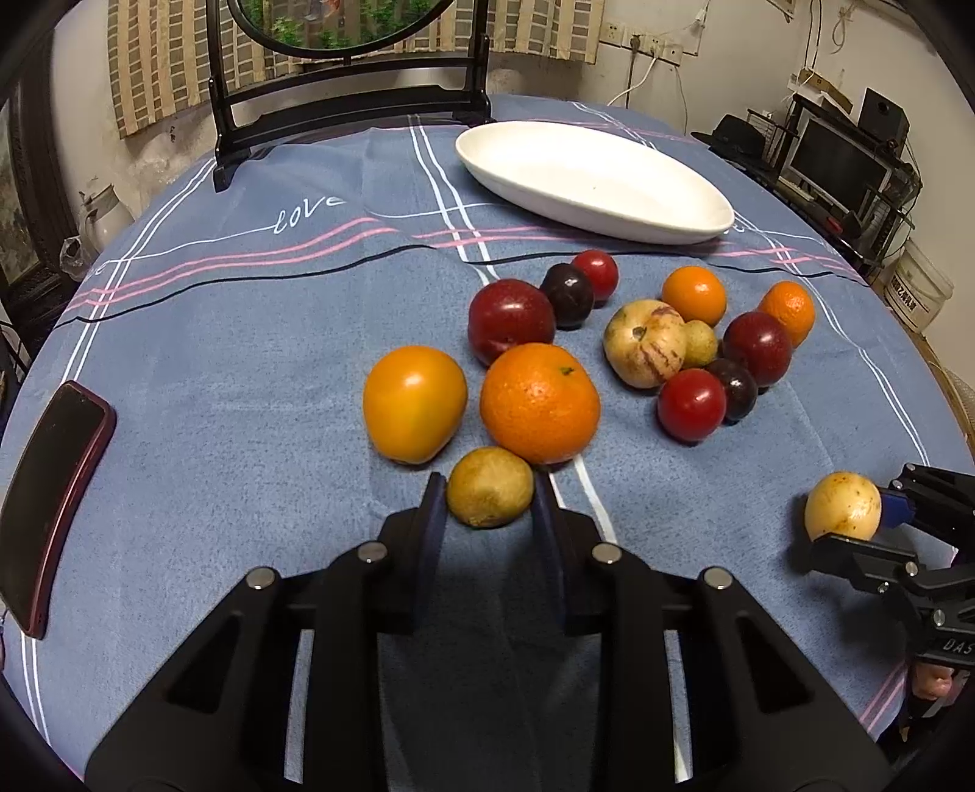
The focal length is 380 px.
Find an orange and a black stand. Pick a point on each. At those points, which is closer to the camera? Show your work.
Orange: at (540, 399), depth ≈ 11.8 cm
Black stand: at (468, 105), depth ≈ 40.1 cm
Comparison: 11.8 < 40.1
Closer: orange
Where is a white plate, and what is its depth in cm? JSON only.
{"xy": [580, 177], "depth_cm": 31.1}
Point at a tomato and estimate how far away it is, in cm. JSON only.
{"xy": [692, 403], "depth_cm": 13.3}
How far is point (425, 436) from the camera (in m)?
0.121
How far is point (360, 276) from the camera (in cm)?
20.1
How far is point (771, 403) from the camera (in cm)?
16.5
